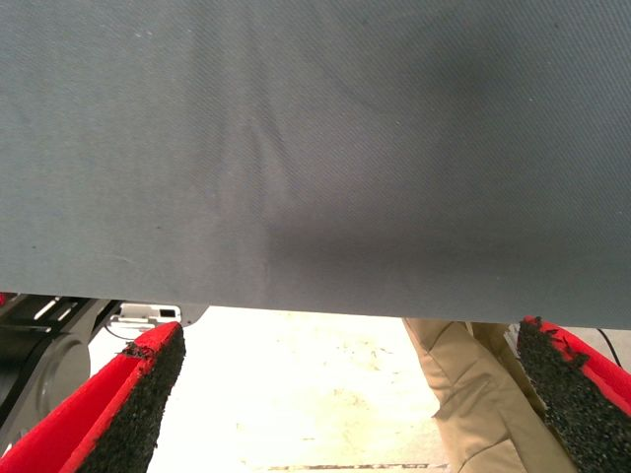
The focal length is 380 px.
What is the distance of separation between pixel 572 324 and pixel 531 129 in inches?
4.75

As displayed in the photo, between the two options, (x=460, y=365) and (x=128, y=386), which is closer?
(x=128, y=386)

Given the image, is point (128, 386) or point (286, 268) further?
point (286, 268)

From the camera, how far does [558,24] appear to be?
0.119 meters

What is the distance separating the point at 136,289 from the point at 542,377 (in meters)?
0.161

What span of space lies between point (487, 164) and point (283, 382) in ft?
5.092

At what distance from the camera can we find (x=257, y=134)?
136 mm

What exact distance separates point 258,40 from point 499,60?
0.260 feet

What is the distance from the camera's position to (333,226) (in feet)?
0.520

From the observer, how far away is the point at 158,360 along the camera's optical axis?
8.0 centimetres

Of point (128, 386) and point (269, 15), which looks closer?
point (128, 386)

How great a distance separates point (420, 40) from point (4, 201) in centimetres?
16.4

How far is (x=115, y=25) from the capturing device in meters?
0.114

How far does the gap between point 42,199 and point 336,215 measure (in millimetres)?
115

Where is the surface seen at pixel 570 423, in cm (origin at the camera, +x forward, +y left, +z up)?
(7.9, -5.2, -4.0)

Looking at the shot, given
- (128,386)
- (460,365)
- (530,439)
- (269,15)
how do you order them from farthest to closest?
(460,365)
(530,439)
(269,15)
(128,386)

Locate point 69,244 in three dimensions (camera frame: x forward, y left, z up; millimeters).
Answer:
(157, 106, -6)

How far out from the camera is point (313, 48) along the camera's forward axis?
0.121 m

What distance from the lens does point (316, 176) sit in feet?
0.479

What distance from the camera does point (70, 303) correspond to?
57.5 centimetres

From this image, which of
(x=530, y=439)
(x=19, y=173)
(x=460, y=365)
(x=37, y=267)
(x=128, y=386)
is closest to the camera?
(x=128, y=386)

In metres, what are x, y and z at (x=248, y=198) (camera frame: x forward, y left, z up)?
(0.149, 0.029, 0.013)

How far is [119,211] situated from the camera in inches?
5.88
